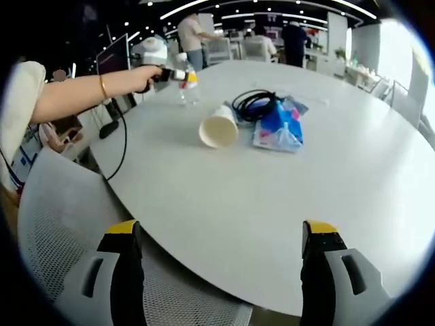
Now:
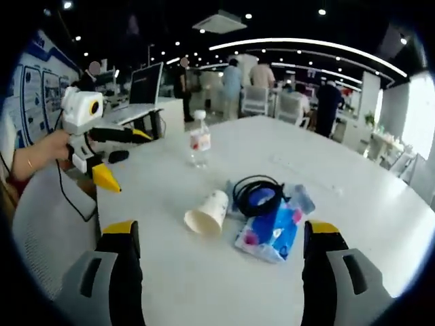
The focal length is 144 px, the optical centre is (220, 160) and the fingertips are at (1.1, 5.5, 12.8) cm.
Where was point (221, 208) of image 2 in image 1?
[230, 115]
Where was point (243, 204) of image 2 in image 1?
[246, 113]
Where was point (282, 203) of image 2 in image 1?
[279, 105]
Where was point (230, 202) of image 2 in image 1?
[234, 114]
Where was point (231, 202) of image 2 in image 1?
[234, 115]
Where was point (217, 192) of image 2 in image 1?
[220, 106]
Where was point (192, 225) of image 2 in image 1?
[207, 140]
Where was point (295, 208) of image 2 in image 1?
[291, 108]
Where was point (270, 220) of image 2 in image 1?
[275, 116]
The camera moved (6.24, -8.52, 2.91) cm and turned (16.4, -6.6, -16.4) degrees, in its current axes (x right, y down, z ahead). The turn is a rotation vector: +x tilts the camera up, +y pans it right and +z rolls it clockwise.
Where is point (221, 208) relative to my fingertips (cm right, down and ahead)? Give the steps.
In image 1: (230, 115)
Lens distortion: too large to triangulate
Estimated depth ≈ 24.7 cm
Right of the camera ≈ 0.2 cm
Down from the camera ≈ 8.7 cm
From the fingertips = (right, down, depth) - fingertips = (0.2, 8.7, 24.7) - (1.1, 5.5, 12.8) = (-0.9, 3.2, 11.9) cm
Between the fingers? no
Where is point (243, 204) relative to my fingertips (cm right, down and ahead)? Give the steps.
In image 1: (246, 113)
Lens distortion: too large to triangulate
Estimated depth ≈ 29.5 cm
Right of the camera ≈ 5.0 cm
Down from the camera ≈ 9.5 cm
From the fingertips = (right, down, depth) - fingertips = (5.0, 9.5, 29.5) - (1.1, 5.5, 12.8) = (3.9, 4.0, 16.7) cm
Between the fingers? no
